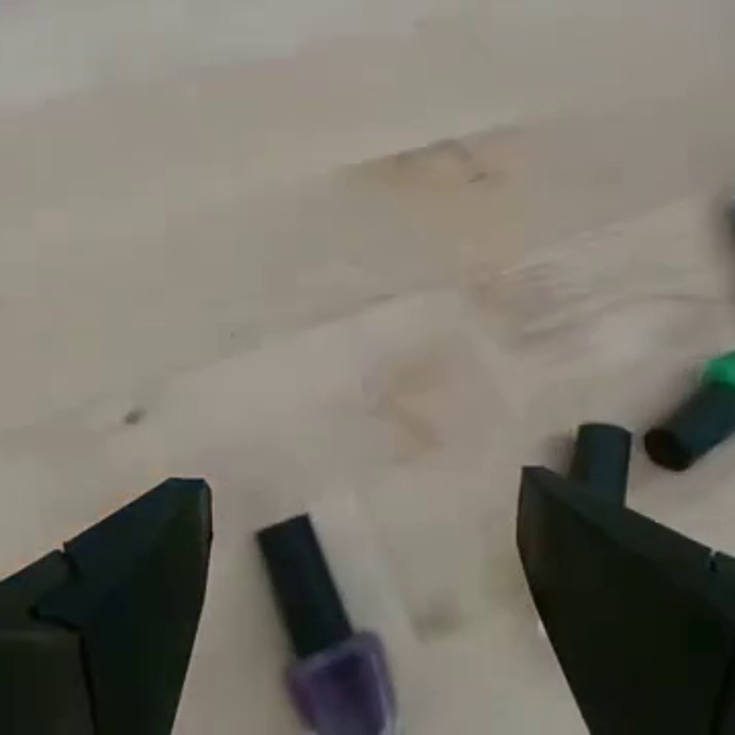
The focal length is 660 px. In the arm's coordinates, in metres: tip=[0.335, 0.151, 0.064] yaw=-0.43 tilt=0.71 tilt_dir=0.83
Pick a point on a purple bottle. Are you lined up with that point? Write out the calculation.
Purple bottle: pixel (321, 638)
Going straight down, the gripper lands at: (277, 526)
Offset right in the picture ≈ 0.010 m
Offset up in the picture ≈ -0.027 m
Picture right, in the arm's axes = (cos(yaw), sin(yaw)) = (cos(-0.43), sin(-0.43)) = (0.909, -0.417)
Picture up, in the arm's axes = (-sin(yaw), cos(yaw)) = (0.417, 0.909)
Move = offset right × picture right + offset up × picture up = 0.010 × (0.909, -0.417) + (-0.027) × (0.417, 0.909) = (-0.002, -0.029) m
New position = tip + move = (0.335, 0.151) + (-0.002, -0.029) = (0.333, 0.122) m
Length of the move = √((-0.002)² + (-0.029)²) = 0.029 m
Lined up (within 0.02 m)? 0.029 ≥ 0.02, so no
